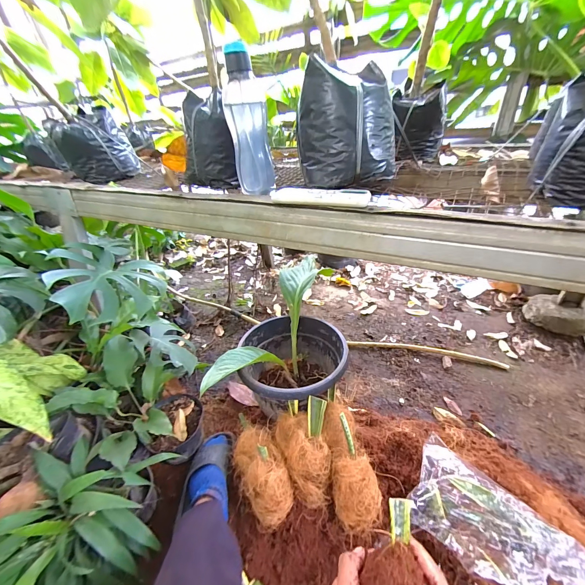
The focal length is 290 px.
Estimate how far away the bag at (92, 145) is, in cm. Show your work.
Edges: (78, 107), (126, 179)
True size ≈ 25.9 cm
Size in pixels = √((126 - 78)² + (179 - 107)²) = 87 px
Distance from the camera = focal length · true size / size in pixels = 290 · 25.9 / 87 = 86.3 cm
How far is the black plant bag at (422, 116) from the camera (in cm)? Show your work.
Edges: (409, 81), (409, 159)
True size ≈ 20.5 cm
Size in pixels = 159 - 81 = 78 px
Distance from the camera = focal length · true size / size in pixels = 290 · 20.5 / 78 = 76.2 cm
